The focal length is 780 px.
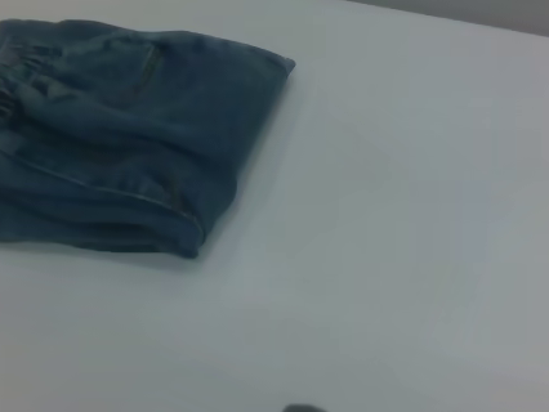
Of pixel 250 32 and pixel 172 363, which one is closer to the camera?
pixel 172 363

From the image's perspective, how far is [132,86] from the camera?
0.54 meters

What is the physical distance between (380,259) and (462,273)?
0.173 ft

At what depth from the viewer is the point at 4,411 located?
0.42 meters

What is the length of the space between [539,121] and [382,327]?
0.24 meters

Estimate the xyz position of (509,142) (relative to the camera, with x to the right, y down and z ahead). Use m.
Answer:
(0.174, -0.047, 0.598)

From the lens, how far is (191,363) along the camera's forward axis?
0.45m

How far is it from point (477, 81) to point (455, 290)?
214 millimetres

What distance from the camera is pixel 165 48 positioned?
572mm

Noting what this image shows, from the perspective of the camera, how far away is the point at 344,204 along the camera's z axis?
21.64 inches

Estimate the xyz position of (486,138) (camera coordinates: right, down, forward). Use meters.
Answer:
(0.158, -0.050, 0.601)

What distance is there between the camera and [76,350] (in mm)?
453

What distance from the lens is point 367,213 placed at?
0.55 m

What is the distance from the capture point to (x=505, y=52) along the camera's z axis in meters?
0.68

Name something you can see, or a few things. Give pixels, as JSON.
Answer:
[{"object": "pants", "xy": [90, 152]}]

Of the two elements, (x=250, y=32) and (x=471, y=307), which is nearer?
(x=471, y=307)

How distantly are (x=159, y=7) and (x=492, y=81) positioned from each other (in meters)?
0.30
